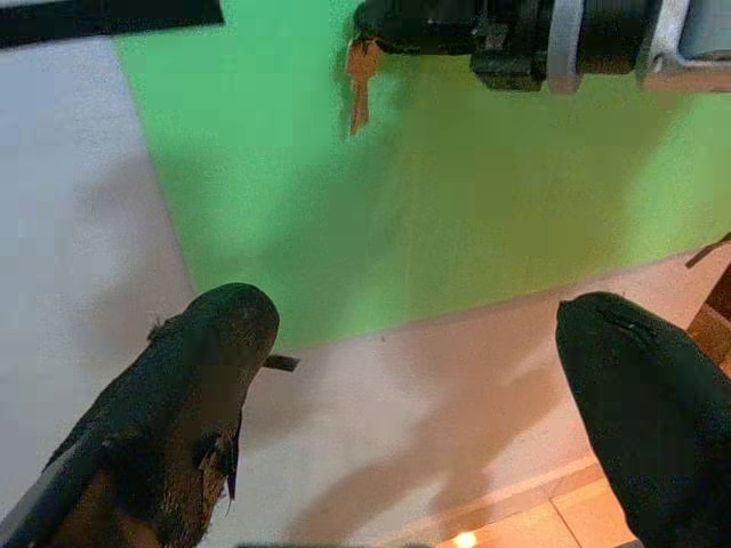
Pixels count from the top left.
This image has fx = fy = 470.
**What's the camera depth reading for the spot at pixel x=90, y=198? No need to be exact. Reply in plain English.**
In camera coordinates, the spot at pixel x=90, y=198 has a depth of 11 inches.

**Given 60 inches, is the spot at pixel x=548, y=485 nearer the camera than that? (Y/N)**
Y

**If I drew a straight line from the spot at pixel x=90, y=198 to the spot at pixel x=481, y=54, how long would it be? No need to be exact. Reply in plain English.**
Straight-line distance, the spot at pixel x=90, y=198 to the spot at pixel x=481, y=54: 9 inches.

